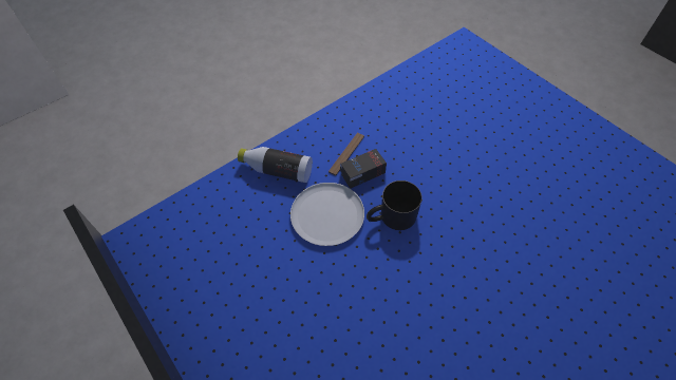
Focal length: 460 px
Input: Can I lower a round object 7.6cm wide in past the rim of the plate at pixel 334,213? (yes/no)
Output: yes
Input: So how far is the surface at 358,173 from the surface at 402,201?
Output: 10.9cm
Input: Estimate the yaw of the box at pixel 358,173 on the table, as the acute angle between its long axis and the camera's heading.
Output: 64°
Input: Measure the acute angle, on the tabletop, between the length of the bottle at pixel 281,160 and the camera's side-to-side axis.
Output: 16°
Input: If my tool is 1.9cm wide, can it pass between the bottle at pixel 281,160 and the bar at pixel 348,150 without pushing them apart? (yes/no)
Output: yes
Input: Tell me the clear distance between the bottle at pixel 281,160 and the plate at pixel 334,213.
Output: 1.2cm
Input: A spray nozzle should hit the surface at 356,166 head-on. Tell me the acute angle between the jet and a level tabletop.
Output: 90°
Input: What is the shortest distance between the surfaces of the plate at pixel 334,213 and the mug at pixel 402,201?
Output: 1.5cm
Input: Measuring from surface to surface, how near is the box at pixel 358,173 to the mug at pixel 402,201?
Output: 6.6cm
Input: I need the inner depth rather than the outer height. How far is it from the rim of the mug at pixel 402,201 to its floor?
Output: 6.4cm
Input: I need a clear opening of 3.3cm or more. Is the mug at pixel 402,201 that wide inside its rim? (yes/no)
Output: yes
